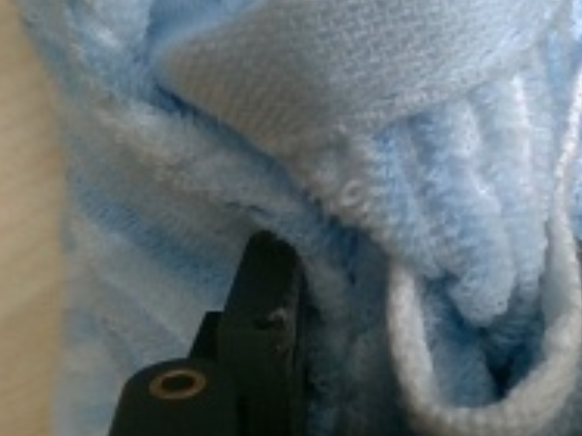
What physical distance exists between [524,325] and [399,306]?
1.6 cm

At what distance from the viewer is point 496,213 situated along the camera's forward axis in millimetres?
74

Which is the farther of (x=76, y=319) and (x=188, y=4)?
(x=76, y=319)

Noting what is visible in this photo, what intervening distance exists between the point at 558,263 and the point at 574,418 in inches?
0.71

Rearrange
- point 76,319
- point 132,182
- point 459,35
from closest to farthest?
point 459,35 → point 132,182 → point 76,319

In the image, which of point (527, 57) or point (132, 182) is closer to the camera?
point (527, 57)

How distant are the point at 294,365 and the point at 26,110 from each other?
125mm

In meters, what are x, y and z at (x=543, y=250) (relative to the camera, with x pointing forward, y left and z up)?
(0.077, -0.030, -0.004)

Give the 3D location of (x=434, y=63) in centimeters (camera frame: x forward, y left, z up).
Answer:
(7.0, -1.5, 1.6)

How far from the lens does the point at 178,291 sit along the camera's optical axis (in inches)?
4.15

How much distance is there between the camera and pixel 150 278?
0.108m

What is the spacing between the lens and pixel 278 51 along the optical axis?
73 mm

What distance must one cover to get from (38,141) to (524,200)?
0.133 metres

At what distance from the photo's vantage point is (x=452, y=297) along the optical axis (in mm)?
76

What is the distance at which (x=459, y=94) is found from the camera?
71 millimetres

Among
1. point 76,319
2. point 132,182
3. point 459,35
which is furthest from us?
point 76,319

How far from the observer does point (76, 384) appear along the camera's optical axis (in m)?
0.157

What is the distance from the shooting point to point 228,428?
0.063 meters

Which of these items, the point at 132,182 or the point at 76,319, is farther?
the point at 76,319

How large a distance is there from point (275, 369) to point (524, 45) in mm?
45

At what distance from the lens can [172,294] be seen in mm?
106

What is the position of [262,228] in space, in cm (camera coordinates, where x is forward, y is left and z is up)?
(9.3, 0.4, -0.2)
